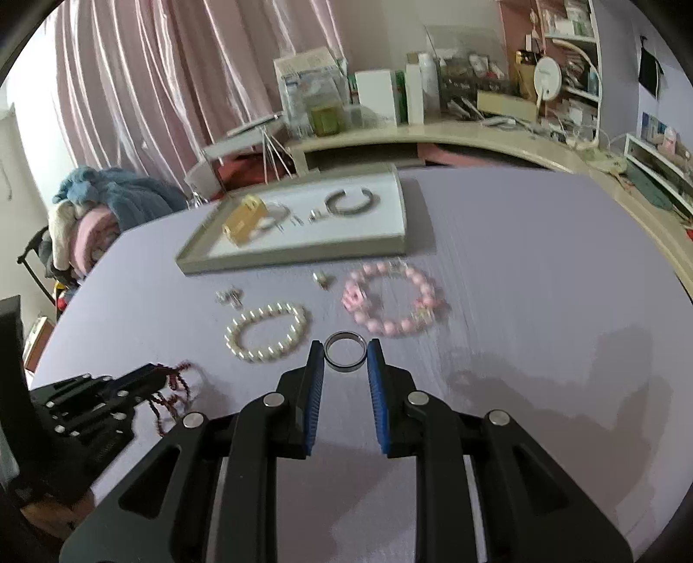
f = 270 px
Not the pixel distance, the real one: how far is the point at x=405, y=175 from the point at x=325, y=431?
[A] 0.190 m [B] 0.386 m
B
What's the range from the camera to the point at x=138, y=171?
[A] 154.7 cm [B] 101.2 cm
B
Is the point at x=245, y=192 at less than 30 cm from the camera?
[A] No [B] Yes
A
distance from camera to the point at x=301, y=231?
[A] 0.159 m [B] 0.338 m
B
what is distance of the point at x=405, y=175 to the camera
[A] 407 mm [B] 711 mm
A
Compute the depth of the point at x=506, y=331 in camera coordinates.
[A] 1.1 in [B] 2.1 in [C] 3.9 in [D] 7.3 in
D
